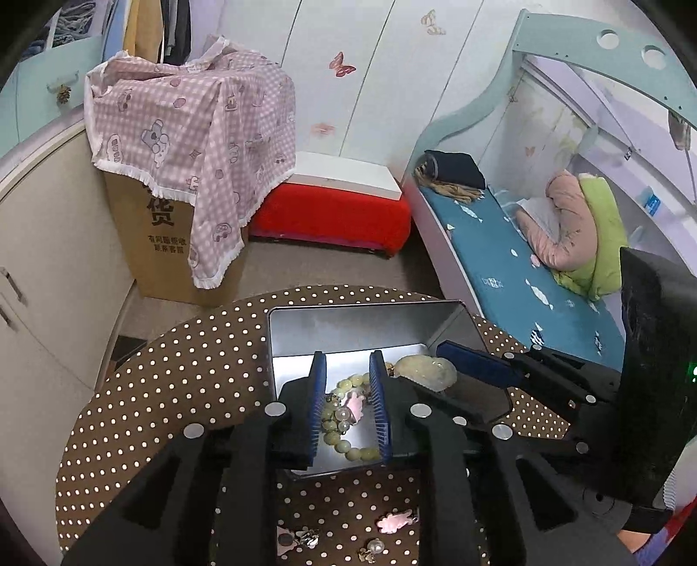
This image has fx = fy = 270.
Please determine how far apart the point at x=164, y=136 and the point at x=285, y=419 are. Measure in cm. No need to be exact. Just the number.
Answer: 71
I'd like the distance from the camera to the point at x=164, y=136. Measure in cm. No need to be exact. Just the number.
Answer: 45
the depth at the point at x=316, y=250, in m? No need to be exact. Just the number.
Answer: 1.37
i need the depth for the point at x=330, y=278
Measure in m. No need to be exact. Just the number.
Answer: 1.27
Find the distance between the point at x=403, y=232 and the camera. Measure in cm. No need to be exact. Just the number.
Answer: 131
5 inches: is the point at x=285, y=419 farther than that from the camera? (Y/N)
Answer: N
